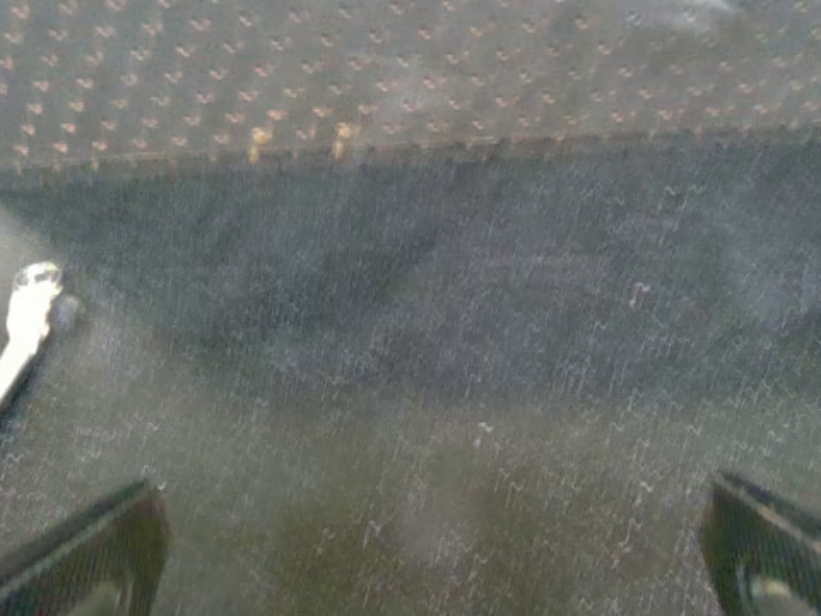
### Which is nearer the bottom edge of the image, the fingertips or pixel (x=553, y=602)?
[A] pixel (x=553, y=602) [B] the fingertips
A

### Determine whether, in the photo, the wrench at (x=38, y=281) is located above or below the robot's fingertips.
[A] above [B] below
A

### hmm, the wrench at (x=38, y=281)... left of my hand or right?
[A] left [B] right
A

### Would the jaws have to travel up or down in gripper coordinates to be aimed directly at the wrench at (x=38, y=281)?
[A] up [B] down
B

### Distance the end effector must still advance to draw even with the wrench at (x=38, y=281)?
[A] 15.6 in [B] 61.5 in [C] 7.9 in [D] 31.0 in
C

